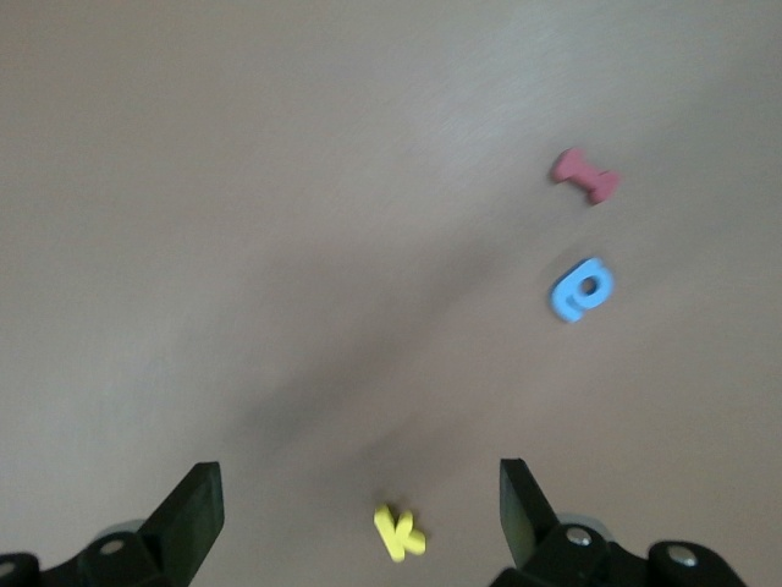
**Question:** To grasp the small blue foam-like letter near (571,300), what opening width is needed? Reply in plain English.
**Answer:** The real-world width of the small blue foam-like letter near (571,300) is close to 24 millimetres.

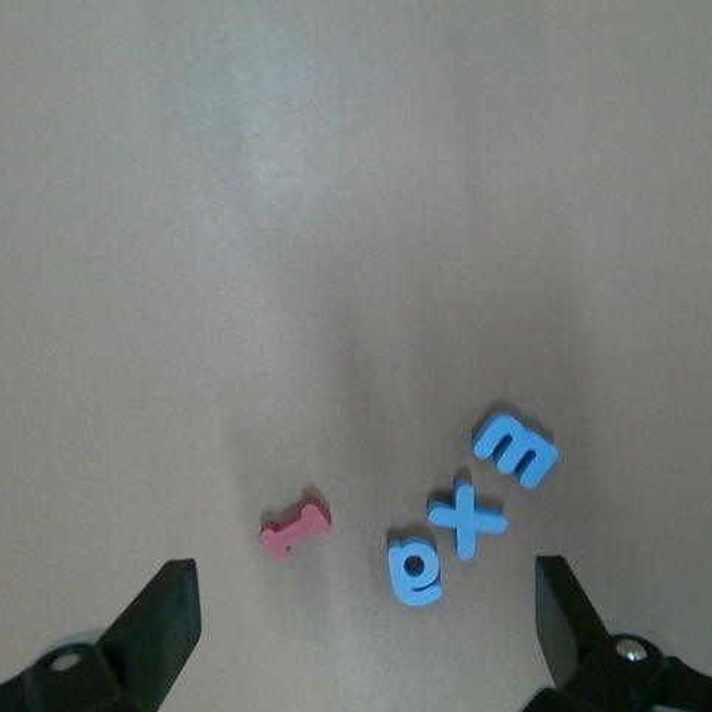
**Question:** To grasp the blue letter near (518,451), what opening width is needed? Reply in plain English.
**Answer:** The real-world width of the blue letter near (518,451) is close to 23 millimetres.

